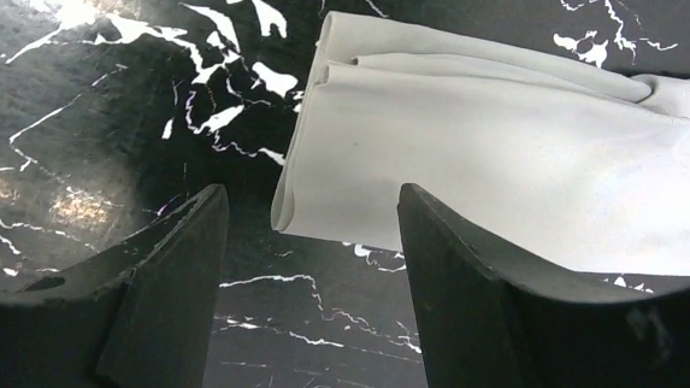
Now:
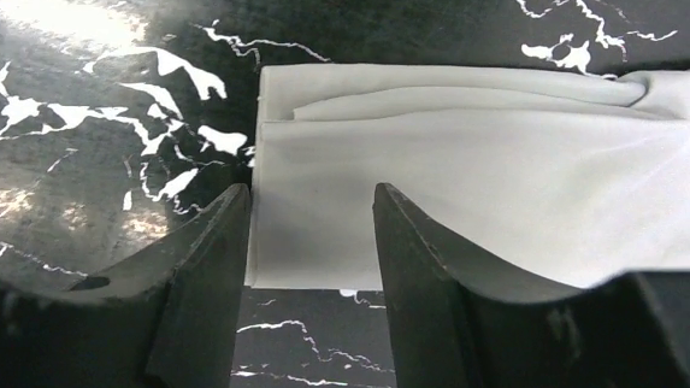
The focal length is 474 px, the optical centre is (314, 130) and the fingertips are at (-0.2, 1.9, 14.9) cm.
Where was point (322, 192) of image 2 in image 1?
[362, 145]
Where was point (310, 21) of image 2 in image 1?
out of view
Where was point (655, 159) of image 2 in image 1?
[651, 154]
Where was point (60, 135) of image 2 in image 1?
[113, 49]
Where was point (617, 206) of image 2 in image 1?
[612, 194]
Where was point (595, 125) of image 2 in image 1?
[610, 114]
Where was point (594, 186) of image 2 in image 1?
[597, 171]
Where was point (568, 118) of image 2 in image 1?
[589, 104]
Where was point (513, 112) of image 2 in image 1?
[544, 92]
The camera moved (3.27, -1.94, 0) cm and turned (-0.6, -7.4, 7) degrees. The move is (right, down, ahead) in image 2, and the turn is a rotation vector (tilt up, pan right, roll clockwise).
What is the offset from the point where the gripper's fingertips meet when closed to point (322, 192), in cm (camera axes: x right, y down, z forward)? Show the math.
Match in image 1: (362, 145)
Lens distortion: small
With the camera's turn undone = (362, 145) rotated by (0.6, 7.4, -7) degrees = (426, 130)
Parallax in x = 426 − 322 = 104 px
Pixels from centre = 426 − 314 = 112 px
Depth = (focal length × move right − pixels from centre × move ahead) ÷ parallax = (474 × 3.27 − 112 × 0) ÷ 104 = (1549.98 − 0) ÷ 104 = 1549.98 ÷ 104 = 14.9 cm
Right of the camera = (x − centre x) × depth ÷ focal length = (322 − 314) × 14.9 ÷ 474 = 0.3 cm
Down from the camera = (y − centre y) × depth ÷ focal length = (192 − 130) × 14.9 ÷ 474 = 1.9 cm
From the fingertips = (right, down, depth) − fingertips = (0.3, 1.9, 14.9) − (-0.2, 1.9, 14.9) = (0.5, 0.0, 0.0) cm
Between the fingers? yes
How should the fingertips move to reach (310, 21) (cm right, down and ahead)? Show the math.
Match in image 1: out of view, so can't triangulate
Depth ≈ 14.0 cm
Right of the camera = (x − centre x) × depth ÷ focal length = (310 − 314) × 14.0 ÷ 474 = -0.1 cm
Down from the camera = (y − centre y) × depth ÷ focal length = (21 − 130) × 14.0 ÷ 474 = -3.2 cm
From the fingertips = (right, down, depth) − fingertips = (-0.1, -3.2, 14.0) − (-0.2, 1.9, 14.9) = (0.1, -5.1, -0.9) cm
Between the fingers? no
